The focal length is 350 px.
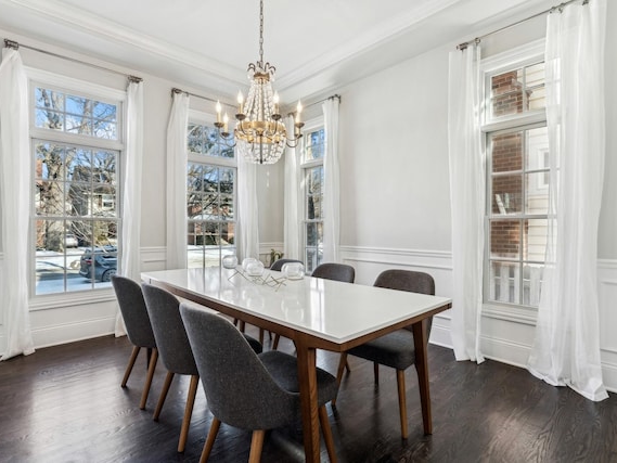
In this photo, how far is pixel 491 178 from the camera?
323 cm

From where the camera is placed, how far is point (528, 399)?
2.39m

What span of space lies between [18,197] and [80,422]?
87.3 inches

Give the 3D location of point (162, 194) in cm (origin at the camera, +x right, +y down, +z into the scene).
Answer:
(-175, -44, 421)

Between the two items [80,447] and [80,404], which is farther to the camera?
[80,404]

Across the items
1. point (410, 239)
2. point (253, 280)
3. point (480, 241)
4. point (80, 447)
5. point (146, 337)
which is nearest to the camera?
point (80, 447)

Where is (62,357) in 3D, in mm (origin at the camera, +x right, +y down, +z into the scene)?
(-2210, 1129, 3148)

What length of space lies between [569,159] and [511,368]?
1.70m

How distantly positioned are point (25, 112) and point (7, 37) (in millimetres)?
692

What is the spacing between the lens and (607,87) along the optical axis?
8.34ft

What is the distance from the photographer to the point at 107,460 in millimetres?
1734

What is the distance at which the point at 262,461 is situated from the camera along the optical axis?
1748 mm

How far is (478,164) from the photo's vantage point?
3112 millimetres

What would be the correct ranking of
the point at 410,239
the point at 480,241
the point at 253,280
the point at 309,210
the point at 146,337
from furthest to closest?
the point at 309,210, the point at 410,239, the point at 480,241, the point at 253,280, the point at 146,337

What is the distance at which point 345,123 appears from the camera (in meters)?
4.40

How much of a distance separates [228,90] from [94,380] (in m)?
3.60

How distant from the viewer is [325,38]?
3609mm

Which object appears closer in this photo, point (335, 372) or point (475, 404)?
point (475, 404)

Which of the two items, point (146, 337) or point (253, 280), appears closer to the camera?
point (146, 337)

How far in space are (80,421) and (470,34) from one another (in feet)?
13.9

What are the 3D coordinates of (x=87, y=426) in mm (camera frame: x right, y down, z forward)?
(-1281, 1130, 2031)

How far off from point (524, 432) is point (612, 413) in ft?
2.29

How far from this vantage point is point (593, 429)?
203 centimetres
